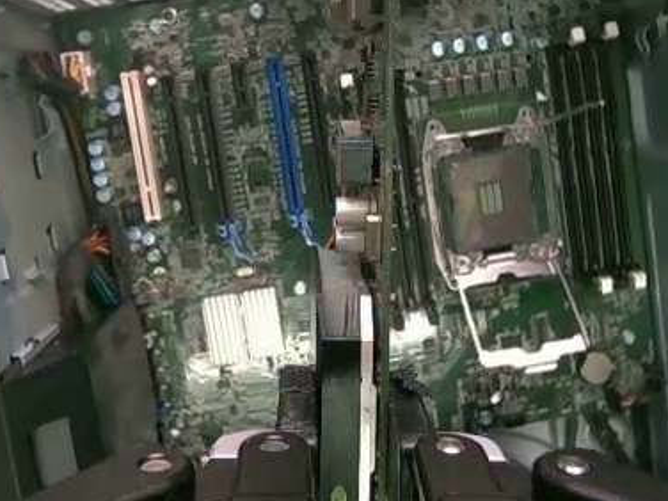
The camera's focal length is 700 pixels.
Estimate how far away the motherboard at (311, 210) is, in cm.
41.3
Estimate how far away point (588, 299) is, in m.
0.425
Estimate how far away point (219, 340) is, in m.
0.411
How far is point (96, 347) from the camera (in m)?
0.318
